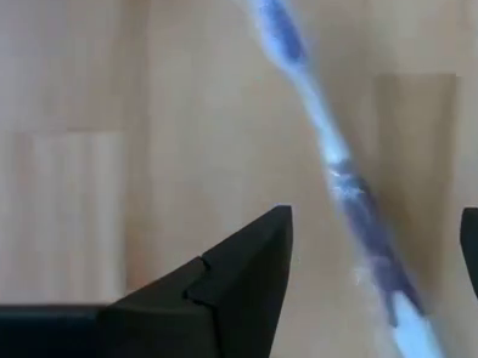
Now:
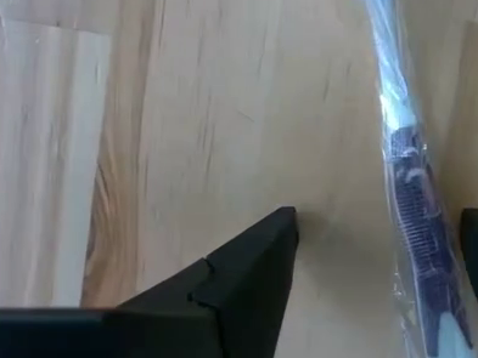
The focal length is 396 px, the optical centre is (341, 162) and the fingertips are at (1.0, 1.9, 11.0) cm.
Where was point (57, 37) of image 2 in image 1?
[79, 140]
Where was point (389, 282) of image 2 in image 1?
[349, 273]
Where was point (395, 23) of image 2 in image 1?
[318, 93]
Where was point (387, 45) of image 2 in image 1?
[316, 109]
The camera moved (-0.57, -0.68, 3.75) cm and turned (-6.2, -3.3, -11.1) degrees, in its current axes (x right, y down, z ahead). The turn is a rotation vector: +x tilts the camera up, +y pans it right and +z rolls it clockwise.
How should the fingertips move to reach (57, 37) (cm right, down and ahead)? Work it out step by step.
Same point in image 1: (79, 140)
Lens distortion: small
With the camera's turn undone = (79, 140) rotated by (6.2, 3.3, 11.1) degrees = (119, 51)
Parallax in x = 119 - 57 = 62 px
Pixels from centre = 119 - 341 = -222 px
Depth = (focal length * move right - pixels from centre * move ahead) / parallax = (396 * (-0.57) - (-222) * 3.75) / 62 = (-225.72 - (-832.5)) / 62 = 606.78 / 62 = 9.8 cm
Right of the camera = (x - centre x) * depth / focal length = (57 - 341) * 9.8 / 396 = -7.0 cm
Down from the camera = (y - centre y) * depth / focal length = (37 - 162) * 9.8 / 396 = -3.1 cm
Offset = (right, down, depth) - fingertips = (-7.0, -3.1, 9.8) - (1.0, 1.9, 11.0) = (-8.0, -5.0, -1.2) cm
Between the fingers? no
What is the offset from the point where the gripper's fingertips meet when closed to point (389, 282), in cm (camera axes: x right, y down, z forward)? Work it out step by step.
Same point in image 1: (349, 273)
Lens distortion: small
With the camera's turn undone = (349, 273) rotated by (6.2, 3.3, 11.1) degrees = (354, 230)
Parallax in y = 230 - 282 = -52 px
Pixels from centre = 230 - 162 = 68 px
Depth = (focal length * move down - pixels from centre * move ahead) / parallax = (396 * (-0.68) - 68 * 3.75) / (-52) = (-269.28 - 255) / (-52) = -524.28 / (-52) = 10.1 cm
Right of the camera = (x - centre x) * depth / focal length = (389 - 341) * 10.1 / 396 = 1.2 cm
Down from the camera = (y - centre y) * depth / focal length = (282 - 162) * 10.1 / 396 = 3.1 cm
Offset = (right, down, depth) - fingertips = (1.2, 3.1, 10.1) - (1.0, 1.9, 11.0) = (0.2, 1.2, -0.9) cm
Between the fingers? yes
